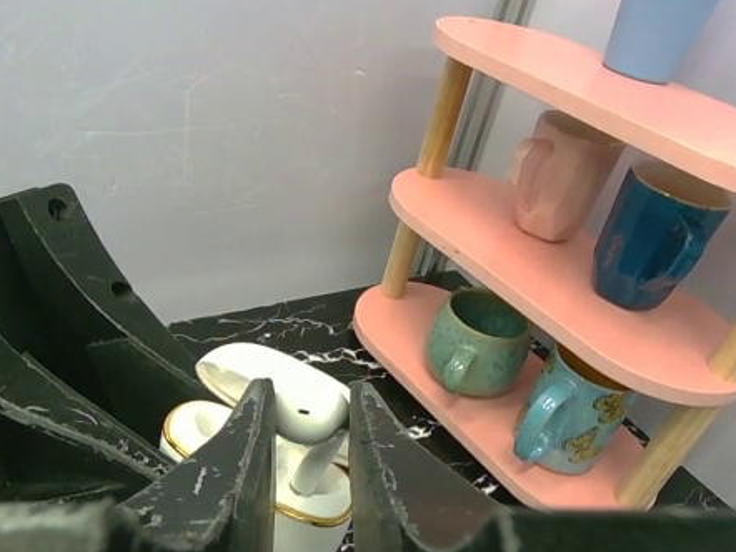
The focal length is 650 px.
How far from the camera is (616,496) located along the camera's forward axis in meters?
0.62

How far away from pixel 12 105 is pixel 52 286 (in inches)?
17.99

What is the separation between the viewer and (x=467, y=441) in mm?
651

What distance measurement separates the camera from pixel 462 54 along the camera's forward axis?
1.897ft

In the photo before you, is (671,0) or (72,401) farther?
(671,0)

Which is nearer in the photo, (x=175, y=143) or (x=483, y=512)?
(x=483, y=512)

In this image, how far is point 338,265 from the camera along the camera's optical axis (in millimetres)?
901

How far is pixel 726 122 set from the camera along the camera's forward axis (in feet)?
1.76

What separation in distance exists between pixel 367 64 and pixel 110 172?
307mm

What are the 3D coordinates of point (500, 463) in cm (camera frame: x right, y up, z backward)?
(12.6, -18.0, -62.6)

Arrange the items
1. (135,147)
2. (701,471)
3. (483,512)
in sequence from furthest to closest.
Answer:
(701,471)
(135,147)
(483,512)

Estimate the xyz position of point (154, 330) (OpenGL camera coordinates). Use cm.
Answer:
(-6.5, -1.6, -19.3)

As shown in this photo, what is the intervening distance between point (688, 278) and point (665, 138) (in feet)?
0.92

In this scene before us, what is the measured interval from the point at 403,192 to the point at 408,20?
0.20 meters

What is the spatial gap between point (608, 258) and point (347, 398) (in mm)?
482

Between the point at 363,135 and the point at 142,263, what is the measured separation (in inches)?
11.94

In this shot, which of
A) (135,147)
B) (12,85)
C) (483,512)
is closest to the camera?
(483,512)

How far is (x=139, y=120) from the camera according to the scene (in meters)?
0.63

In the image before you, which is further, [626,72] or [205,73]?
[205,73]

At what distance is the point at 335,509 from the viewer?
6.13 inches

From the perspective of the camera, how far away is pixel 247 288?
0.83 m

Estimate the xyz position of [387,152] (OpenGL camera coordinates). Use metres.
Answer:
(0.023, 0.156, -0.836)

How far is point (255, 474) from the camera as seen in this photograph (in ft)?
0.30
